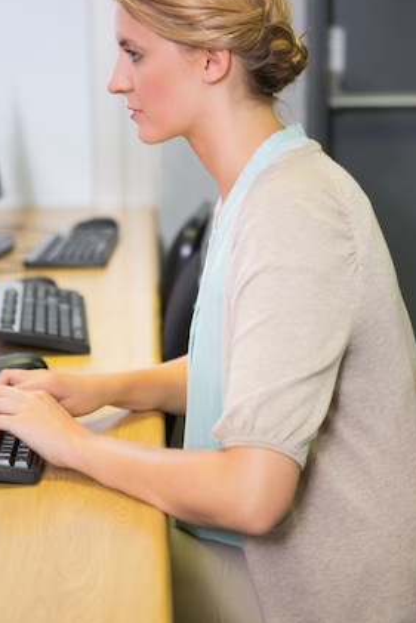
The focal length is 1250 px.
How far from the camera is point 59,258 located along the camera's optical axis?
289 centimetres

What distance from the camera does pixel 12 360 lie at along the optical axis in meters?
1.82

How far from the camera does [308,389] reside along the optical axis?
1.21m

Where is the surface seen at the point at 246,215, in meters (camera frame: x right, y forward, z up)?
(0.04, 1.29, 0.10)

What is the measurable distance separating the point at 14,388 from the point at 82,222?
1.88 meters

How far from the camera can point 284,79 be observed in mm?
1422

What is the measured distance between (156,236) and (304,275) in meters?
2.08

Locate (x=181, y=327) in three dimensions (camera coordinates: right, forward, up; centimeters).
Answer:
(-4, 206, -3)

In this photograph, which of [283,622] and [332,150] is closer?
[283,622]

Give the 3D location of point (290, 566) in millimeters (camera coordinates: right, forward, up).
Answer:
(88, 1334, -269)

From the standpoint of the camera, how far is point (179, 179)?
142 inches

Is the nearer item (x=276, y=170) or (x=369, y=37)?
(x=276, y=170)

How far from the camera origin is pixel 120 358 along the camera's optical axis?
79.6 inches

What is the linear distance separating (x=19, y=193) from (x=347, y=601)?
2.55m

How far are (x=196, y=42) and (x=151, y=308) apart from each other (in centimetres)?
108

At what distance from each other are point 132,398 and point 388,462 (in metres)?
0.43

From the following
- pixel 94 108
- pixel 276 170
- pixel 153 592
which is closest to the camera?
pixel 153 592

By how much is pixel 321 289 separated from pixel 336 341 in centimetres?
5

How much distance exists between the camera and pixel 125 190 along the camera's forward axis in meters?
3.69

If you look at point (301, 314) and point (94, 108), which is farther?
point (94, 108)

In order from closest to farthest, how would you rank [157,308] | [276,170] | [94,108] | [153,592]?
1. [153,592]
2. [276,170]
3. [157,308]
4. [94,108]

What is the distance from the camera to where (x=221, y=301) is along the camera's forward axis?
1364 millimetres

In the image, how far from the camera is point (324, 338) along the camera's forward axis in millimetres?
1219
